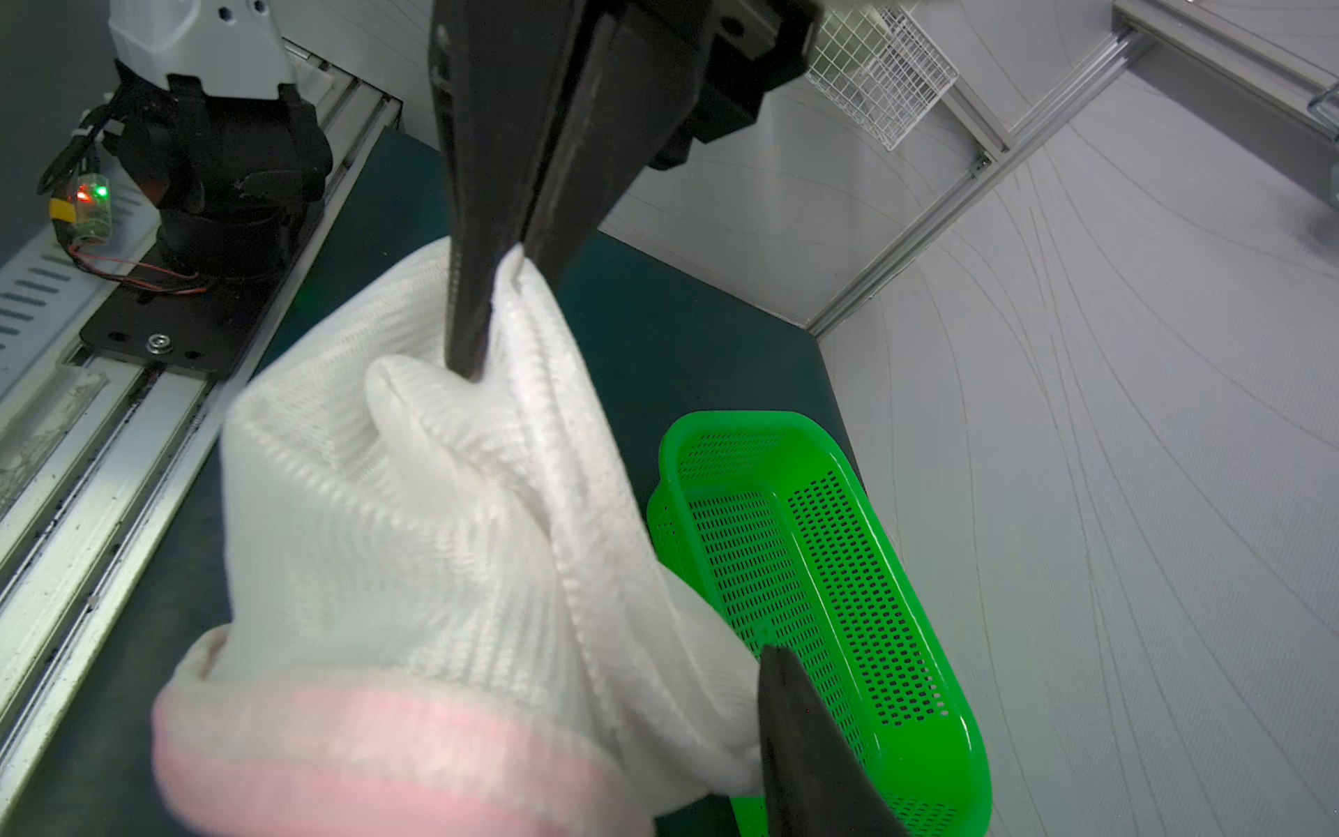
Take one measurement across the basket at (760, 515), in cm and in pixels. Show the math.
Actual span ~ 40.8 cm
Edges: (676, 422), (986, 761)
Span in pixels = sqrt((986 - 676)**2 + (761 - 422)**2) = 459 px
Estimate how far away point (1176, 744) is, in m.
0.434
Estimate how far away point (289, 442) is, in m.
0.092
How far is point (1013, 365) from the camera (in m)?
0.626
